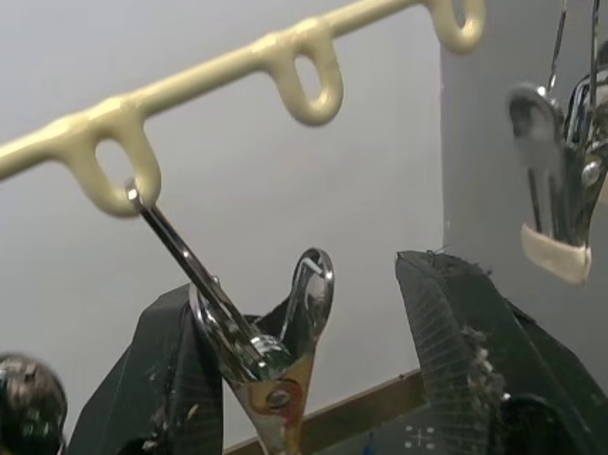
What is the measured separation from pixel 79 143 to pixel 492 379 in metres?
0.067

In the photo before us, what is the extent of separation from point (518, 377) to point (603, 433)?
0.035 ft

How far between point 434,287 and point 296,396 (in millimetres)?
31

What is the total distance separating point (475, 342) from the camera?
0.238 feet

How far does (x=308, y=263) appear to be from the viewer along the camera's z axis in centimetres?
10.1

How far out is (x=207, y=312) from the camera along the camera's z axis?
0.290 ft

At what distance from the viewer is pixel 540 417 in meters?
0.066

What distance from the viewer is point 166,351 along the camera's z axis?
0.250ft

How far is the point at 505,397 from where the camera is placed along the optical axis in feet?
0.217

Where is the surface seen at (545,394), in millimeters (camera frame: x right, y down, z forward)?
(28, 20, 66)

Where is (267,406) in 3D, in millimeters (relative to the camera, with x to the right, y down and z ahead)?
(-6, 31, 95)

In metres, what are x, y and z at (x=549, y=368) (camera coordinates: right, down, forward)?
(0.030, 0.017, 0.070)

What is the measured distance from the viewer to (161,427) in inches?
2.54

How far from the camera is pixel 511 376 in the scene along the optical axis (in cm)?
6.8

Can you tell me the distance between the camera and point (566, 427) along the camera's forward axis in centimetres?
6.4
